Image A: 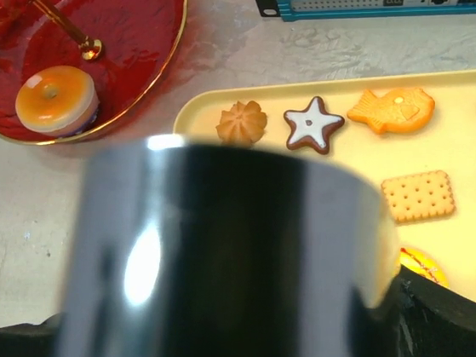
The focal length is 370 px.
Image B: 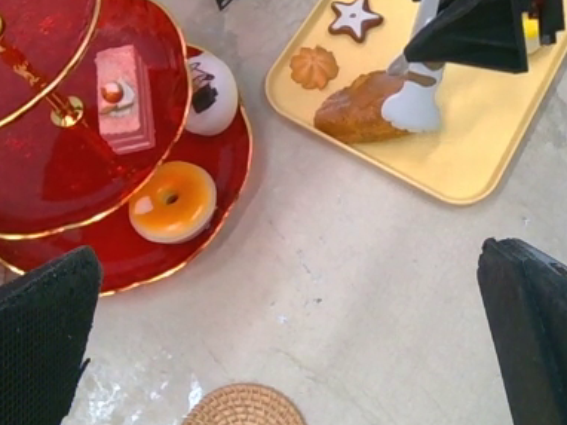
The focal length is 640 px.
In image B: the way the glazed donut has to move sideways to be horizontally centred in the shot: right.
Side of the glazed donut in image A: left.
